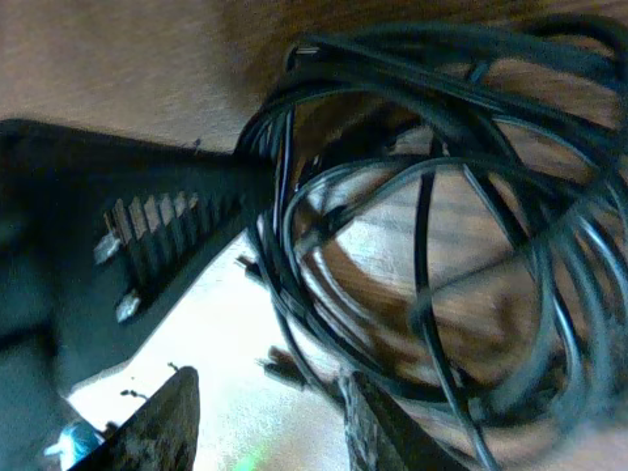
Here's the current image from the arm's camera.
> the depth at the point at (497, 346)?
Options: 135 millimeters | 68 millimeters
135 millimeters
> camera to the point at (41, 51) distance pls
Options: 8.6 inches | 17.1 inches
8.6 inches
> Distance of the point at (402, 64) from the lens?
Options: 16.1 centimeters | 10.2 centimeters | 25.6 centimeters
10.2 centimeters
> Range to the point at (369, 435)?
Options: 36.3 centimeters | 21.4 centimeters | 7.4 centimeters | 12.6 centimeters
7.4 centimeters
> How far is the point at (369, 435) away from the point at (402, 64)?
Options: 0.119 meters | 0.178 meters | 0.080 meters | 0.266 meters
0.080 meters
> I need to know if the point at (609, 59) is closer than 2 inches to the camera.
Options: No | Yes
No
